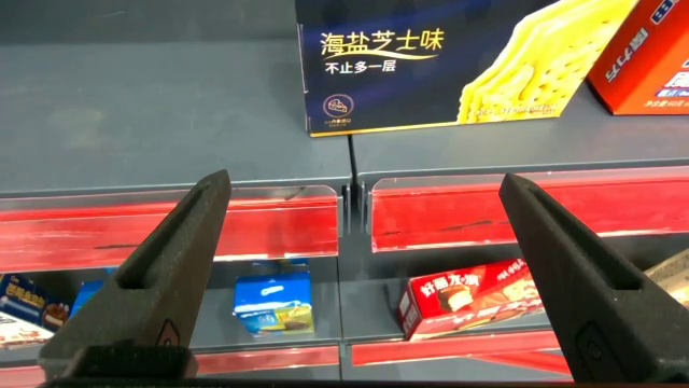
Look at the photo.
the dark blue cracker box at x=273, y=312 depth from viewpoint - 43.7 cm.
the dark blue cracker box at x=273, y=312 width, estimated - 9.4 cm.
the waffle box at x=422, y=64 depth value - 17.6 cm.
distance the waffle box at x=422, y=64 to the dark blue cracker box at x=273, y=312 - 36.0 cm.
